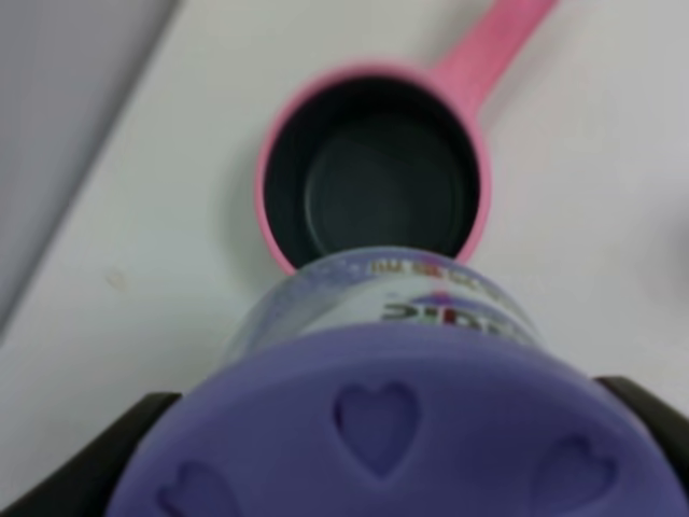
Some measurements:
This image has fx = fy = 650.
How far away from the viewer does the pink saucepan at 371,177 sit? It's roughly 30.7 centimeters from the lens.
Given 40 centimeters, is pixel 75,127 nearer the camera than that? yep
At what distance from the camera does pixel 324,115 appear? Its depth is about 29.4 centimeters.
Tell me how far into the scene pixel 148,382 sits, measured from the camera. Depth: 32.6 centimeters.
